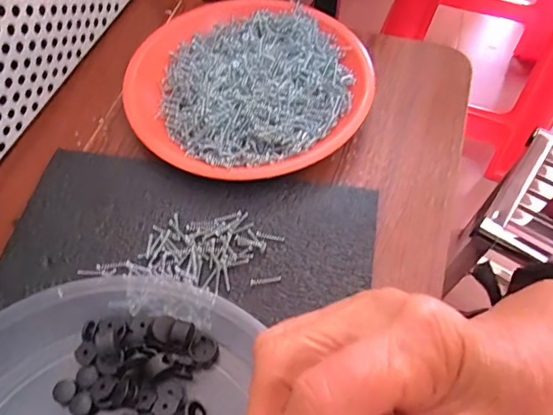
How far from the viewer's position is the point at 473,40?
3.825ft

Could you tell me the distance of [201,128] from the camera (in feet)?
1.11

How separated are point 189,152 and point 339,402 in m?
0.24

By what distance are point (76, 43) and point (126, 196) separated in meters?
0.16

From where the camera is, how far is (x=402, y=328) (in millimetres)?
144

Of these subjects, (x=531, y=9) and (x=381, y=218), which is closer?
(x=381, y=218)

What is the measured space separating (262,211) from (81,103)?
0.648ft

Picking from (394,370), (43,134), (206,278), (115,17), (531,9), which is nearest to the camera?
(394,370)

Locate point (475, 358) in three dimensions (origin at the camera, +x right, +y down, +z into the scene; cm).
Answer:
(6.3, 4.8, 14.6)

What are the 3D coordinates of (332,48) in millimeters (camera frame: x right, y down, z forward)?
(46, -133, 389)

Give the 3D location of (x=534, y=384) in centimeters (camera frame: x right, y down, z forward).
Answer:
(8.5, 5.9, 15.4)

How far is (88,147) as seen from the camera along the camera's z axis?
0.37 metres

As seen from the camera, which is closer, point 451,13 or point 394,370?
point 394,370

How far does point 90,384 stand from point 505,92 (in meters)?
1.15

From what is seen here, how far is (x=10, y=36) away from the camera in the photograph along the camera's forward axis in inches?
12.58

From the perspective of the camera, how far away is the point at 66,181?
34.2 centimetres

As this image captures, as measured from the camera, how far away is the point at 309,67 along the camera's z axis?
0.37 metres

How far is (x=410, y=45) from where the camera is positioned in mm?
429

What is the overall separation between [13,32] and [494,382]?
0.36 meters

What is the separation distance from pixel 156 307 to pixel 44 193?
0.14 metres

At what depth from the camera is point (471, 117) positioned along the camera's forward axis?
0.91 m

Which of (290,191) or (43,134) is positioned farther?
(43,134)

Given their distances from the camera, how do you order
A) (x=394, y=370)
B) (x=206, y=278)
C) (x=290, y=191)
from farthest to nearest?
(x=290, y=191) → (x=206, y=278) → (x=394, y=370)
